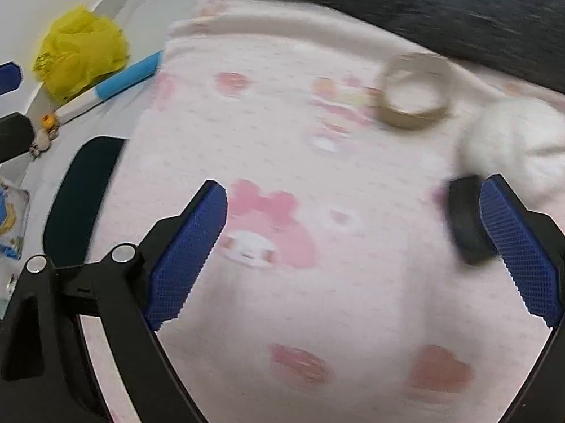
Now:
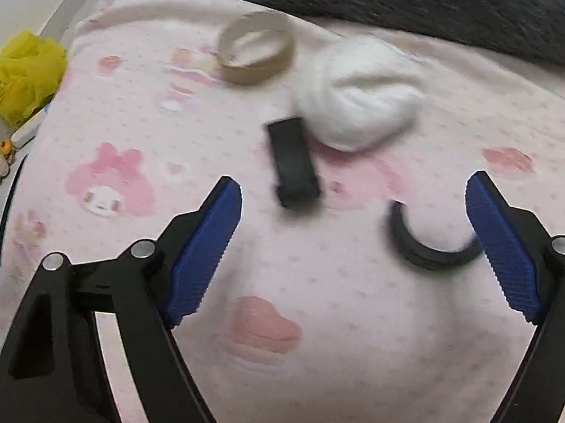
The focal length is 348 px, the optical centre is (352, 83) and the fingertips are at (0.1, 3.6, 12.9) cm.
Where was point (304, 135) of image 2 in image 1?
[475, 191]
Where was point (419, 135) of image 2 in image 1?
out of view
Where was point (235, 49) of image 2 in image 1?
[397, 91]
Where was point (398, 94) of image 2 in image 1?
out of view
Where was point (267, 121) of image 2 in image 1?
[439, 174]
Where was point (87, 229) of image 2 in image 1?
[228, 278]
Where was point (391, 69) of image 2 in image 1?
out of view
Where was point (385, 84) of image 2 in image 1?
[559, 152]
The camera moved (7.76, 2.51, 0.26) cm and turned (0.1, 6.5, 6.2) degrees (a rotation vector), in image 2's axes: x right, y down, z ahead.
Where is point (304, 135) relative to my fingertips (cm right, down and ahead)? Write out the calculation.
In image 1: (475, 191)
Lens distortion: too large to triangulate
Depth by eye ≈ 17.3 cm
Right of the camera = (x − centre x) × depth ÷ focal length = (304 − 352) × 17.3 ÷ 348 = -2.4 cm
Down from the camera = (y − centre y) × depth ÷ focal length = (135 − 83) × 17.3 ÷ 348 = 2.6 cm
From the fingertips = (right, down, depth) − fingertips = (-2.4, 2.6, 17.3) − (0.1, 3.6, 12.9) = (-2.5, -1.0, 4.4) cm
Between the fingers? no
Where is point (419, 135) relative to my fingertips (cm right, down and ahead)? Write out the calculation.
In image 1: out of view, so can't triangulate
Depth by eye ≈ 18.3 cm
Right of the camera = (x − centre x) × depth ÷ focal length = (419 − 352) × 18.3 ÷ 348 = 3.5 cm
Down from the camera = (y − centre y) × depth ÷ focal length = (135 − 83) × 18.3 ÷ 348 = 2.7 cm
From the fingertips = (right, down, depth) − fingertips = (3.5, 2.7, 18.3) − (0.1, 3.6, 12.9) = (3.4, -0.9, 5.4) cm
Between the fingers? no
